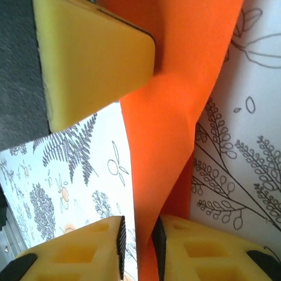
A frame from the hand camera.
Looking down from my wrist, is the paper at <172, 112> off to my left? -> no
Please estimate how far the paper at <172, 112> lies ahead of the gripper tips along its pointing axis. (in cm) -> 0.7cm
